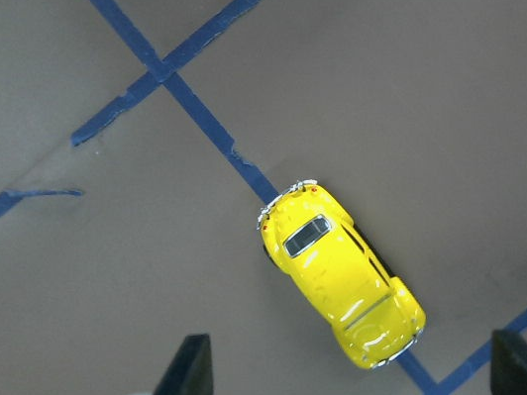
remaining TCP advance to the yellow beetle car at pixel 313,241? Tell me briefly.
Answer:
Something like 75 millimeters.
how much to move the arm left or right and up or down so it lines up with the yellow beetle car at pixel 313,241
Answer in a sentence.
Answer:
Shift 13 millimeters to the left and 19 millimeters up.
